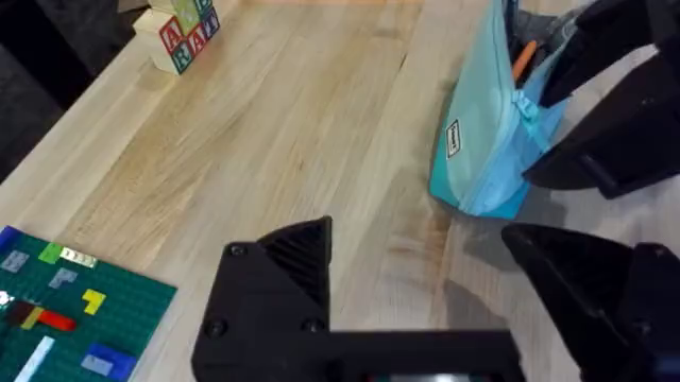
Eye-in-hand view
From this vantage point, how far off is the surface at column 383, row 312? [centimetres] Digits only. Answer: 30.2
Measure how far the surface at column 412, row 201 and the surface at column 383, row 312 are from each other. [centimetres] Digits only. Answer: 10.4
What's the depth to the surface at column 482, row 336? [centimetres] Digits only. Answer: 9.0
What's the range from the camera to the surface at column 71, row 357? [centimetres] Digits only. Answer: 28.7
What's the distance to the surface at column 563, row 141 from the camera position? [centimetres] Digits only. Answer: 22.7
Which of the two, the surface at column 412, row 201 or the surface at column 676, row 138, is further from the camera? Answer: surface at column 412, row 201
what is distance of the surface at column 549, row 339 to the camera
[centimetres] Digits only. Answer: 29.1
